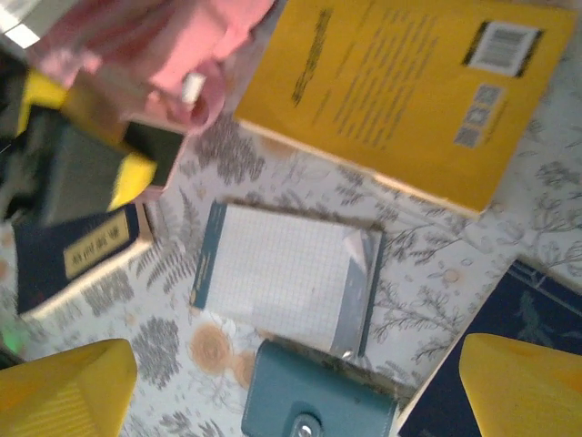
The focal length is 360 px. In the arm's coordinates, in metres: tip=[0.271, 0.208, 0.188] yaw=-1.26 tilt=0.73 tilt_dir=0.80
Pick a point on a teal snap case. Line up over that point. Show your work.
Teal snap case: pixel (319, 410)
Spot straight below the gripper: (390, 309)
Offset right in the image ≈ -0.050 m
Offset up in the image ≈ -0.067 m
Image right, in the arm's axes = (cos(yaw), sin(yaw)) = (cos(-1.26), sin(-1.26)) = (0.306, -0.952)
Image up, in the arm's axes = (-sin(yaw), cos(yaw)) = (0.952, 0.306)
Move = offset right · image right + offset up · image up = -0.050 · (0.306, -0.952) + (-0.067) · (0.952, 0.306) = (-0.079, 0.027) m
New position = tip + move = (0.271, 0.208) + (-0.079, 0.027) = (0.192, 0.235) m
Distance to move = √((-0.079)² + 0.027²) = 0.083 m
Lined up already (within 0.02 m)? 0.083 ≥ 0.02, so no
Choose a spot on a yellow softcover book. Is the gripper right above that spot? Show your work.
Yellow softcover book: pixel (400, 91)
Spot straight below the gripper: (390, 309)
Offset right in the image ≈ 0.021 m
Offset up in the image ≈ 0.153 m
Image right, in the arm's axes = (cos(yaw), sin(yaw)) = (cos(-1.26), sin(-1.26)) = (0.306, -0.952)
Image up, in the arm's axes = (-sin(yaw), cos(yaw)) = (0.952, 0.306)
Move = offset right · image right + offset up · image up = 0.021 · (0.306, -0.952) + 0.153 · (0.952, 0.306) = (0.152, 0.027) m
New position = tip + move = (0.271, 0.208) + (0.152, 0.027) = (0.423, 0.235) m
Distance to move = √(0.152² + 0.027²) = 0.154 m
Lined up (within 0.02 m)? 0.154 ≥ 0.02, so no
